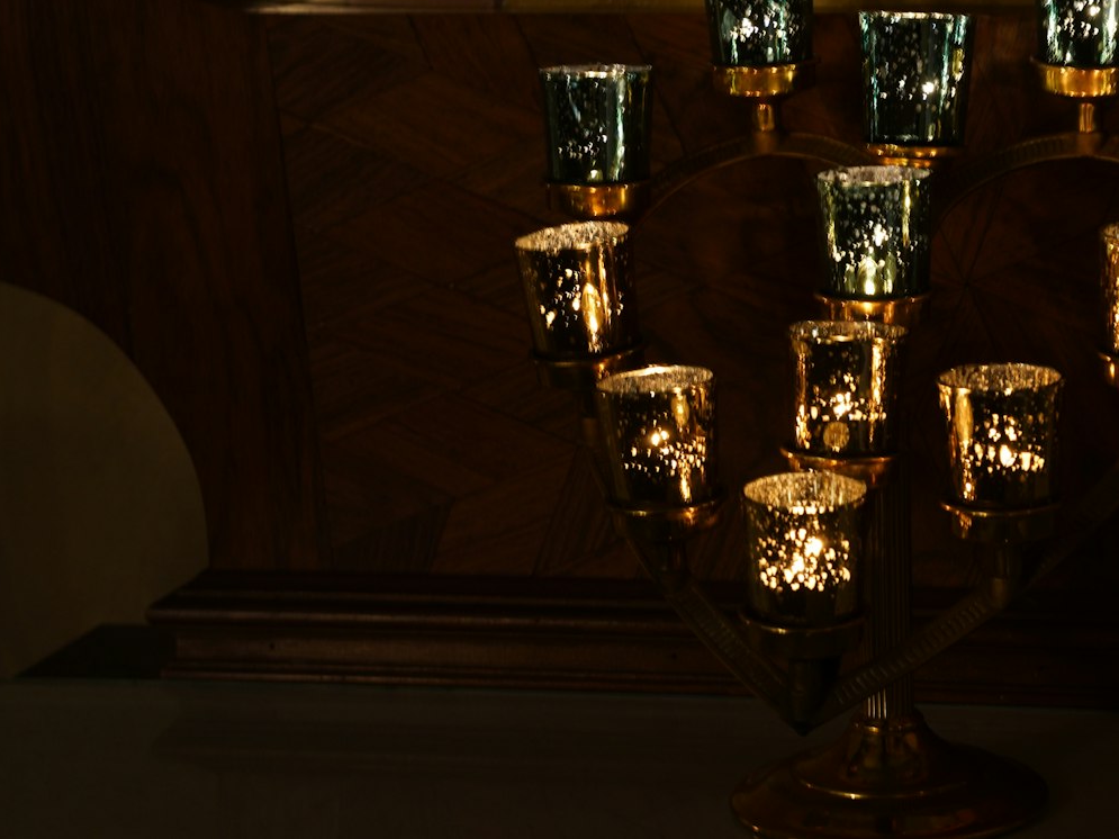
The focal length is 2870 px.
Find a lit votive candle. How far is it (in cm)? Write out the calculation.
Position in the image: (803, 548)
Opposite edges: (802, 625), (806, 472)
Span in the image = sqrt((806 - 802)^2 + (625 - 472)^2) = 153 px
Actual span: about 7.2 cm
Depth = focal length * actual span / span in the image = 2870 * 7.2 / 153 = 135.1 cm
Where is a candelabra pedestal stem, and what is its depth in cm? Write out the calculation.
Position in the image: (890, 592)
Opposite edges: (886, 719), (899, 460)
Span in the image = sqrt((899 - 886)^2 + (719 - 460)^2) = 259 px
Actual span: about 13.3 cm
Depth = focal length * actual span / span in the image = 2870 * 13.3 / 259 = 147.4 cm
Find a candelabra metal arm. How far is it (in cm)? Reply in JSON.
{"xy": [1009, 587], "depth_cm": 139.6}
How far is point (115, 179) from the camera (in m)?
1.641
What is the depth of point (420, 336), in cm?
164.5
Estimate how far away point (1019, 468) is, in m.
1.365
